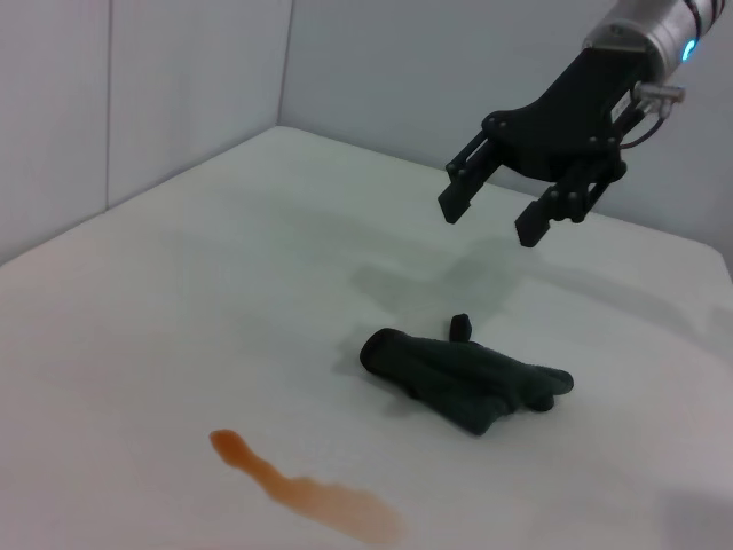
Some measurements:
distance camera the rag located at (465, 375)
Use cm. Leave out the unit. Answer: 48.8
I'd like the distance from the camera to the point at (326, 68). Use cm. Leave out the unit. Answer: 92.5
For this image, determine the depth of the point at (633, 324). Use cm. Leave out the unit. Answer: 65.6
camera to the point at (309, 172) distance pls
Use cm. Leave out the unit. Answer: 83.7
If you measured from the camera, would the point at (162, 221) or the point at (389, 166) be closer? Answer: point at (162, 221)
What is the direct line distance between the rag located at (465, 375) and the point at (633, 324) in cm? Leave out the unit. Answer: 24.8
Depth to the point at (250, 164), please. Use cm. Leave out the unit. Answer: 82.1
What's the spatial distance between the point at (170, 346) and the point at (250, 164) in cm? Leave out the unit. Answer: 37.7
